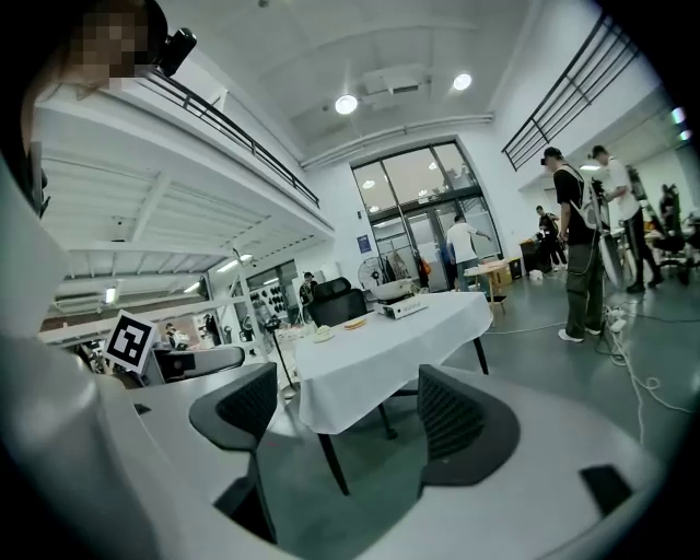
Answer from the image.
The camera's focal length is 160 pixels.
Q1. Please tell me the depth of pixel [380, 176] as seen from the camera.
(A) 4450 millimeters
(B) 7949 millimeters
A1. (A) 4450 millimeters

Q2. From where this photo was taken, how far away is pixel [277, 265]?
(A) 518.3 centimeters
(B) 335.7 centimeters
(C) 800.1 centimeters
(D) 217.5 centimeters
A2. (A) 518.3 centimeters

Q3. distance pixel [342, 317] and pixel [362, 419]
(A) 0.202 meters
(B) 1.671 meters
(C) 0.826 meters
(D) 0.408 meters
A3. (C) 0.826 meters

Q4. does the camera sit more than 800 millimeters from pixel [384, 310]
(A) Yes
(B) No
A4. (A) Yes

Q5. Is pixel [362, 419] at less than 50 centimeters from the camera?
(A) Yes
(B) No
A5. (B) No

